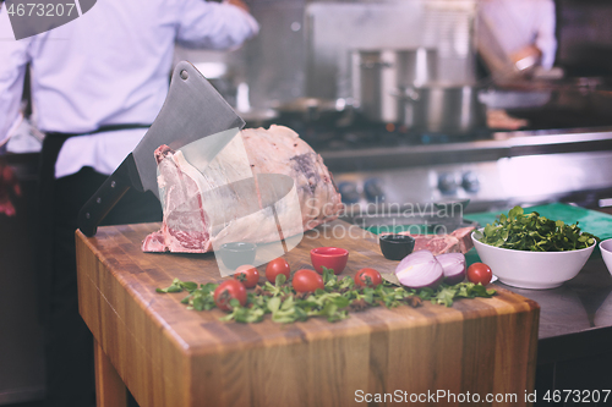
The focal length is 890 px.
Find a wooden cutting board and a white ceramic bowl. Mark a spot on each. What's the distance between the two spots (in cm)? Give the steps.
Wooden cutting board: pixel (294, 350), depth ≈ 119.1 cm
White ceramic bowl: pixel (533, 265), depth ≈ 143.8 cm
Difference across the image ≈ 39.3 cm
Depth difference = 143.8 - 119.1 = 24.7 cm
Total distance = sqrt(difference across the image^2 + depth difference^2) = sqrt(39.3^2 + 24.7^2) = 46.4 cm
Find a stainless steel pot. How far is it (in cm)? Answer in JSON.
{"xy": [441, 109], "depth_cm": 289.0}
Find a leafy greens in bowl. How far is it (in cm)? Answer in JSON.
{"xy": [534, 234], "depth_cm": 144.9}
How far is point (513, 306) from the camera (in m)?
1.288
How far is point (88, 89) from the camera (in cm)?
201.0
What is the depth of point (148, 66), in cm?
204.8
